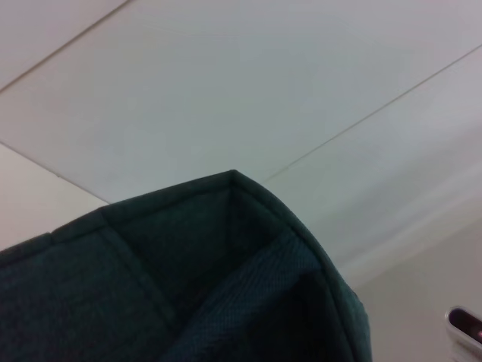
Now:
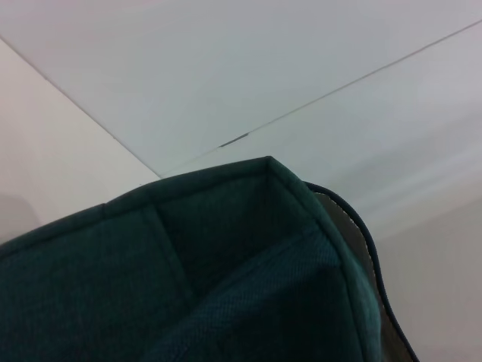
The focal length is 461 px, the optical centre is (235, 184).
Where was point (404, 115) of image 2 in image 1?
[401, 149]
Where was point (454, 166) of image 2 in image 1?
[463, 185]
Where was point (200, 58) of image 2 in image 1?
[195, 136]
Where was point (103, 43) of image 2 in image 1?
[106, 140]
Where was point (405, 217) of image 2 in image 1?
[424, 237]
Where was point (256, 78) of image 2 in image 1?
[250, 143]
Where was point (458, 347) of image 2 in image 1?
out of view
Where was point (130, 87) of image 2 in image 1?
[135, 169]
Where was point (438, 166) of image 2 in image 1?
[447, 188]
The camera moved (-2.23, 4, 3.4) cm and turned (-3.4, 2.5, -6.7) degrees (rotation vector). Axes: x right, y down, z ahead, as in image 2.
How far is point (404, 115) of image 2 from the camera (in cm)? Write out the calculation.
Same point in image 1: (401, 149)
Lens distortion: small
With the camera's turn undone = (401, 149) rotated by (3.4, -2.5, 6.7) degrees = (384, 140)
Disparity in y = 140 - 115 = 25 px
Pixels from centre = 140 - 184 = -44 px
Depth = (focal length * move down - pixels from centre * move ahead) / disparity = (461 * 4 - (-44) * 3.4) / 25 = (1844 - (-149.6)) / 25 = 1993.6 / 25 = 79.7 cm
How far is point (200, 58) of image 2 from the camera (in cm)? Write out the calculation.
Same point in image 1: (195, 136)
Lens distortion: small
With the camera's turn undone = (195, 136) rotated by (3.4, -2.5, 6.7) degrees = (182, 102)
Disparity in y = 102 - 58 = 44 px
Pixels from centre = 102 - 184 = -82 px
Depth = (focal length * move down - pixels from centre * move ahead) / disparity = (461 * 4 - (-82) * 3.4) / 44 = (1844 - (-278.8)) / 44 = 2122.8 / 44 = 48.2 cm
